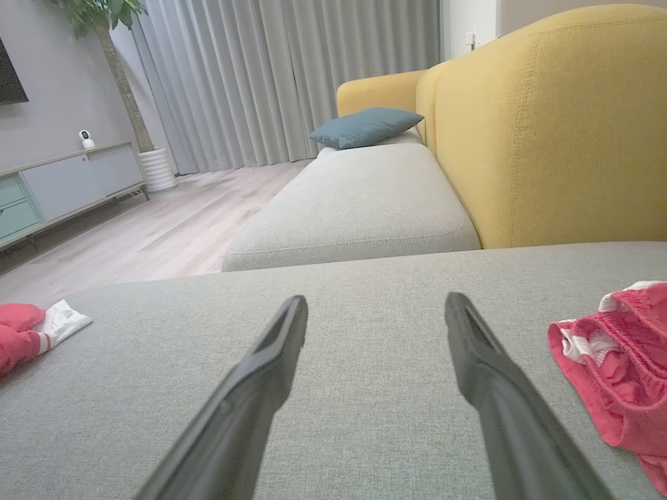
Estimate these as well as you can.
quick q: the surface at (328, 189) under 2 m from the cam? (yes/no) yes
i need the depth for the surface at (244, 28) 3.52 m
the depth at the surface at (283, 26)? 3.47 m
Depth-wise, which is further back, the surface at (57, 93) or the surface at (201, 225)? the surface at (57, 93)
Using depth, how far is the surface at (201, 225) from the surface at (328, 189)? 1.48 m
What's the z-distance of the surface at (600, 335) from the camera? 0.24 m
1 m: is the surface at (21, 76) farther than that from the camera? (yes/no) yes
